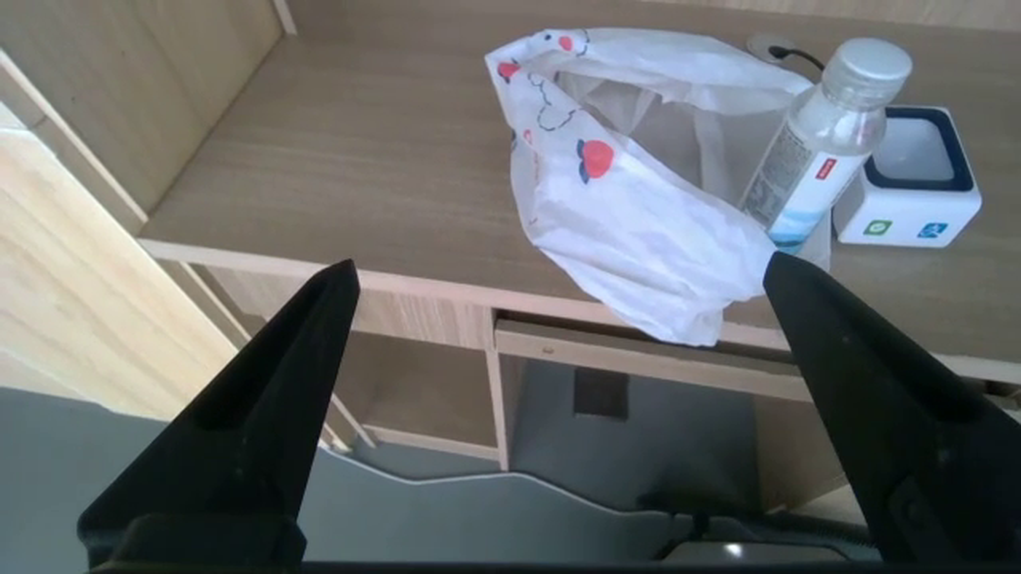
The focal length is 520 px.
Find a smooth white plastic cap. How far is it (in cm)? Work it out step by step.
Location: (867, 72)
Opposite edges: (833, 56), (899, 89)
Size in the image = sqrt((899 - 833)**2 + (89 - 56)**2) = 74 px
Physical size ~ 3.8 cm
Distance from the camera = focal length * physical size / size in the image = 520 * 3.8 / 74 = 26.7 cm
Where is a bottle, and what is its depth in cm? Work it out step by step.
Location: (831, 133)
Opposite edges: (788, 111), (862, 164)
Size in the image = sqrt((862 - 788)**2 + (164 - 111)**2) = 91 px
Physical size ~ 5.4 cm
Distance from the camera = focal length * physical size / size in the image = 520 * 5.4 / 91 = 30.9 cm
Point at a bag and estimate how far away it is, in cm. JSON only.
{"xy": [643, 109], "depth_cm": 53.5}
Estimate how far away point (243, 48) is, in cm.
56.9
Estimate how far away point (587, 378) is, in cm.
112.9
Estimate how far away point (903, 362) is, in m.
0.089
